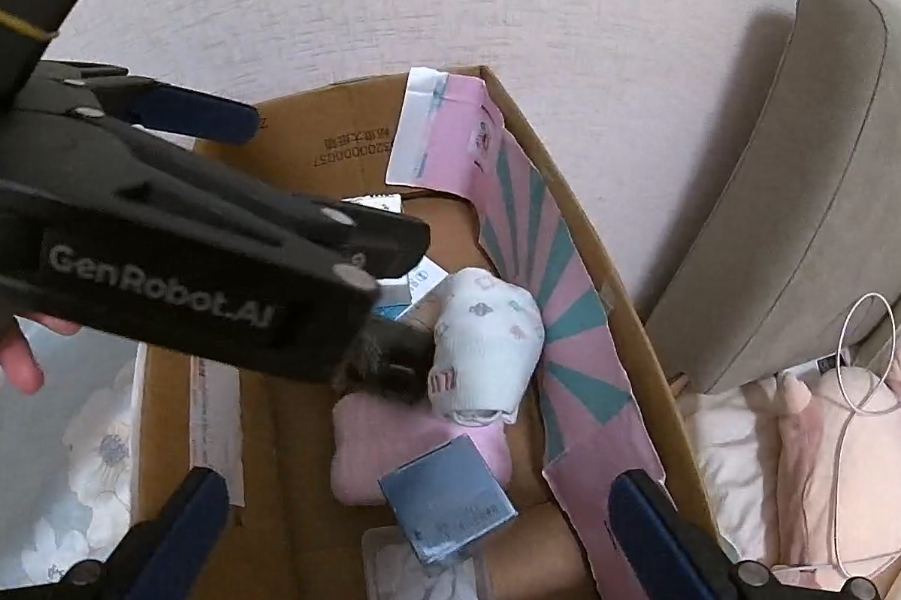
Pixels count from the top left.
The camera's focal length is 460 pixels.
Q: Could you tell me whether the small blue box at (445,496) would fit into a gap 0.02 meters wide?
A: No
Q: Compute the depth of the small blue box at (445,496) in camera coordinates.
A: 15.5 centimeters from the camera.
